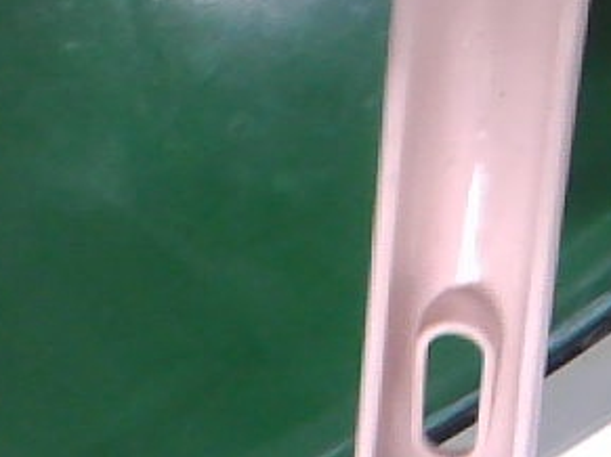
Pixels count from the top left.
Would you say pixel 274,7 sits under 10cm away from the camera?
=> No
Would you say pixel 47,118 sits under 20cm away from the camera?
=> No
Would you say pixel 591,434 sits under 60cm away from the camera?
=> Yes
